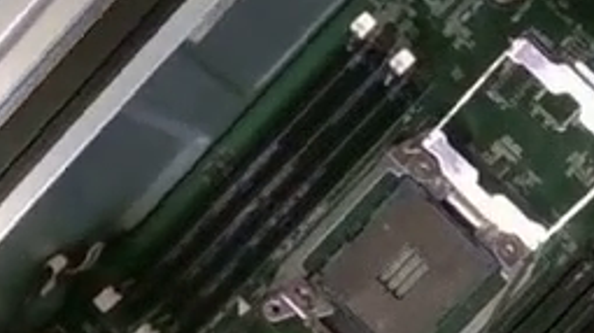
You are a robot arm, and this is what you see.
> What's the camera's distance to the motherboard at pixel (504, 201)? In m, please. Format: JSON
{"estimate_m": 0.36}
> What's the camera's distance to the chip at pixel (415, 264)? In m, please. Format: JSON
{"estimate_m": 0.37}
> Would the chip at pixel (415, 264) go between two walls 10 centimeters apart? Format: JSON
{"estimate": true}
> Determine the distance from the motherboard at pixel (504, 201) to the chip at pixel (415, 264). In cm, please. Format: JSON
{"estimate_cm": 4}
